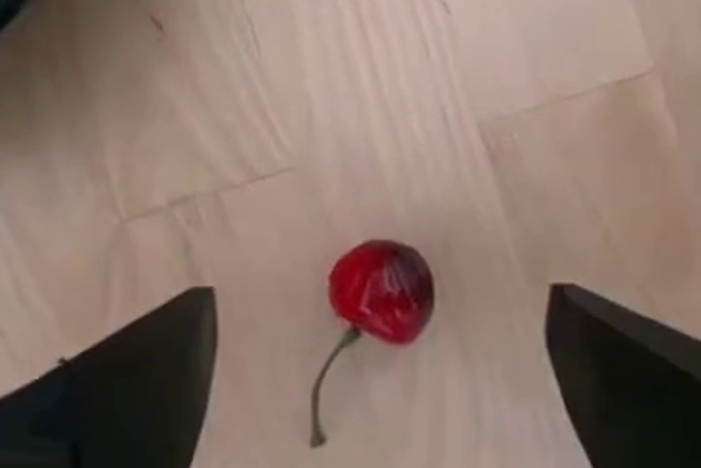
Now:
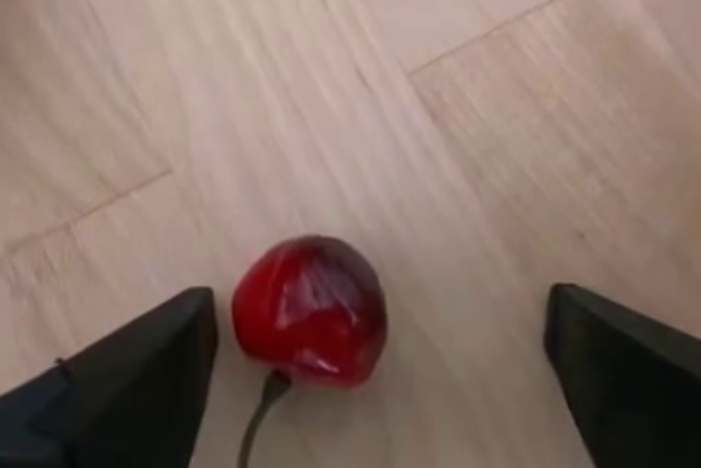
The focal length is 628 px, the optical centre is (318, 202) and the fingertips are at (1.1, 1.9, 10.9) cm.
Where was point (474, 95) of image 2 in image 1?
[523, 149]
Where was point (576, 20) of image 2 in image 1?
[613, 106]
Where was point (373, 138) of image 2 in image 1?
[444, 167]
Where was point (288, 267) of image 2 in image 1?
[375, 261]
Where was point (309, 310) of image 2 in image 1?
[385, 292]
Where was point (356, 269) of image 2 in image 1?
[419, 268]
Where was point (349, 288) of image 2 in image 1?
[413, 282]
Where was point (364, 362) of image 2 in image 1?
[412, 331]
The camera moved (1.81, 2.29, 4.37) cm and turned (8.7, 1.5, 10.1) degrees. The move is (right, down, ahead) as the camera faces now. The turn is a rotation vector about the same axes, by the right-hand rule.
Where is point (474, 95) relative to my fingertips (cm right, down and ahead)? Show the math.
Match in image 1: (523, 149)
Lens distortion: small
Corrected for the turn = (523, 149) rotated by (-8.7, -1.5, -10.1) degrees = (500, 211)
Shift in y = 211 − 95 = 116 px
Pixels from centre = 211 − 202 = 9 px
Depth = (focal length × move down − pixels from centre × move ahead) ÷ shift = (628 × 2.29 − 9 × 4.37) ÷ 116 = (1438.12 − 39.33) ÷ 116 = 1398.79 ÷ 116 = 12.1 cm
Right of the camera = (x − centre x) × depth ÷ focal length = (474 − 318) × 12.1 ÷ 628 = 3.0 cm
Down from the camera = (y − centre y) × depth ÷ focal length = (95 − 202) × 12.1 ÷ 628 = -2.1 cm
From the fingertips = (right, down, depth) − fingertips = (3.0, -2.1, 12.1) − (1.1, 1.9, 10.9) = (1.9, -4.0, 1.2) cm
Is that point where the fingertips would close? no
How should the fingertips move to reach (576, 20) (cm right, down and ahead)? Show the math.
Match in image 1: (613, 106)
Lens distortion: small
Corrected for the turn = (613, 106) rotated by (-8.7, -1.5, -10.1) degrees = (576, 155)
Shift in y = 155 − 20 = 135 px
Pixels from centre = 155 − 202 = -47 px
Depth = (focal length × move down − pixels from centre × move ahead) ÷ shift = (628 × 2.29 − (-47) × 4.37) ÷ 135 = (1438.12 − (-205.39)) ÷ 135 = 1643.51 ÷ 135 = 12.2 cm
Right of the camera = (x − centre x) × depth ÷ focal length = (576 − 318) × 12.2 ÷ 628 = 5.0 cm
Down from the camera = (y − centre y) × depth ÷ focal length = (20 − 202) × 12.2 ÷ 628 = -3.5 cm
From the fingertips = (right, down, depth) − fingertips = (5.0, -3.5, 12.2) − (1.1, 1.9, 10.9) = (3.9, -5.4, 1.3) cm
Is that point where the fingertips would close? no
